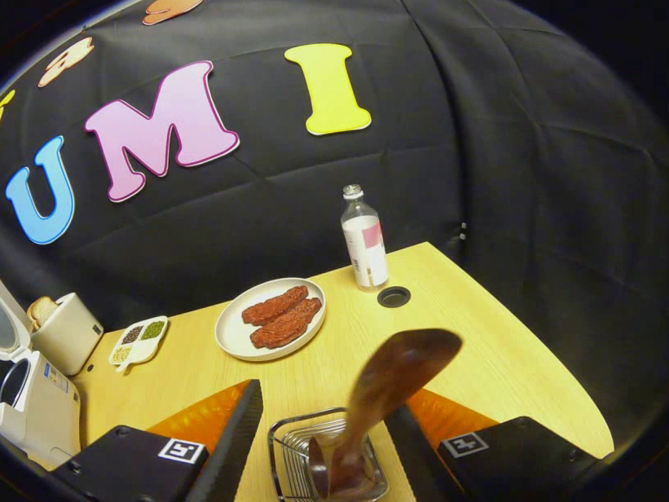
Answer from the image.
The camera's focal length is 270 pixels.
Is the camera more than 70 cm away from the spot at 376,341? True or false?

False

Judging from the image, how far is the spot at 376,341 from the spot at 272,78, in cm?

64.4 cm

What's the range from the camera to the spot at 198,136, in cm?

47.5 cm

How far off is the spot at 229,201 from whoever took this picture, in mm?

557 mm

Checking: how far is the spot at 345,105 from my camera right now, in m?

0.541 m

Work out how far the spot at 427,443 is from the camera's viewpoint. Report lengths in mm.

66 mm

